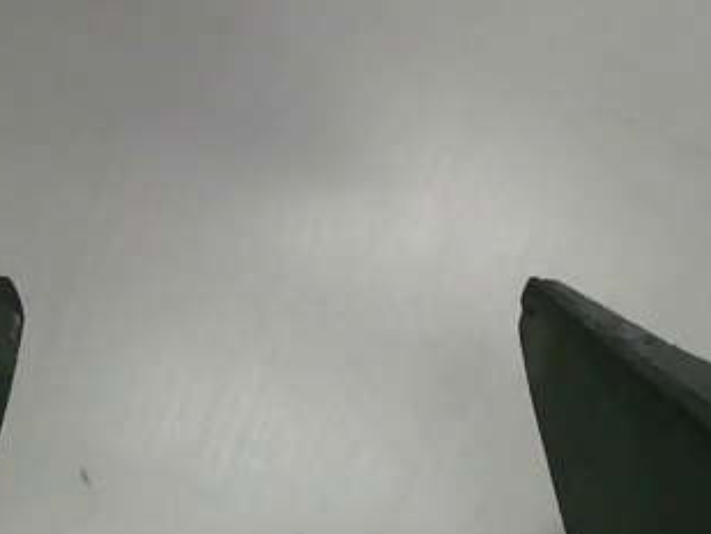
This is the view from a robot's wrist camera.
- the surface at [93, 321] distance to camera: 0.286 meters
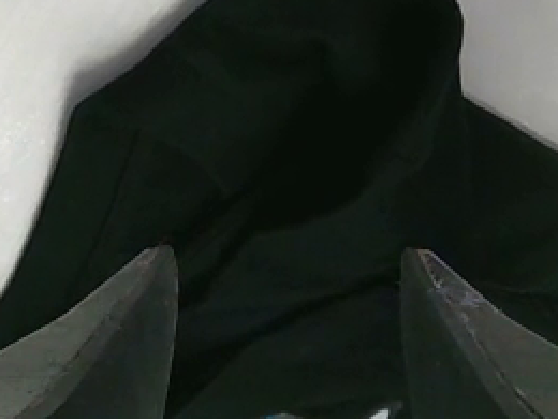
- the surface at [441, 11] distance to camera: 0.264 meters
